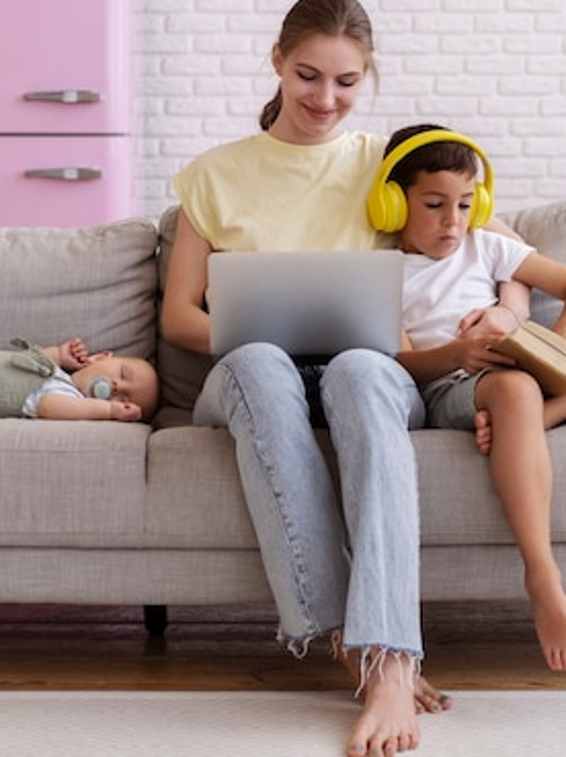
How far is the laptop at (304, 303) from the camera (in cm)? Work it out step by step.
Endpoints: (206, 303), (401, 300)
Actual size ~ 31.2 cm
Apparent size = sqrt((401 - 206)**2 + (303 - 300)**2) = 195 px
Focal length ~ 1660 px
Distance from the camera = focal length * actual size / apparent size = 1660 * 31.2 / 195 = 265.6 cm
